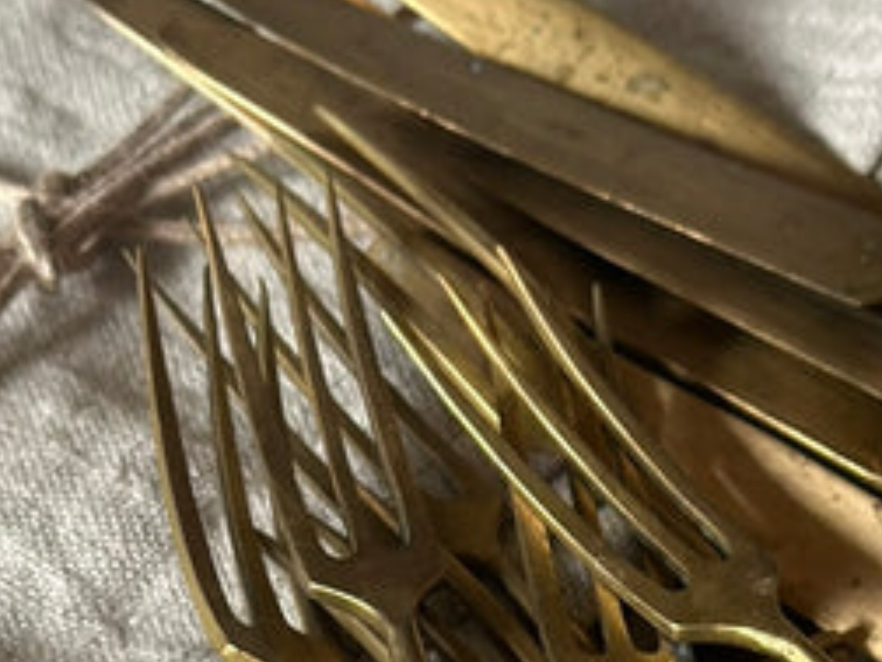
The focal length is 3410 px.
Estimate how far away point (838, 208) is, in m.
0.34
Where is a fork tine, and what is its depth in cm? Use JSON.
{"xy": [225, 415], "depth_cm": 33.3}
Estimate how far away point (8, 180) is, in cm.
36.7
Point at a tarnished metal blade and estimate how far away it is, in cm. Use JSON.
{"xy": [862, 352], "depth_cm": 33.4}
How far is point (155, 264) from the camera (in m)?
0.36
